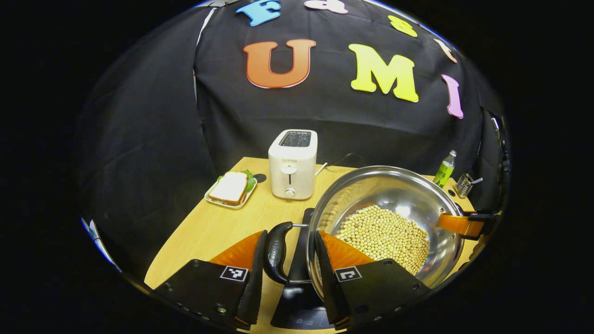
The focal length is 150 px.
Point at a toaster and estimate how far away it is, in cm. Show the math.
Pixel: (293, 163)
Edges: (269, 162), (315, 165)
Apparent span = √((315 - 269)² + (165 - 162)²) = 46 px
Physical span ≈ 11.1 cm
Distance = focal length · physical span / apparent span = 150 · 11.1 / 46 = 36.2 cm
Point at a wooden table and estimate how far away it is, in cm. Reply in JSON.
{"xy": [209, 227], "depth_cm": 30.1}
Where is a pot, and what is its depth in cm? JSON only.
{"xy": [394, 204], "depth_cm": 20.7}
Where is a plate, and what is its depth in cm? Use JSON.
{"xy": [233, 205], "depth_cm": 36.7}
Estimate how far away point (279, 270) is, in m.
0.09
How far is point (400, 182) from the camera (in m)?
0.20
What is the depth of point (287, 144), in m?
0.39
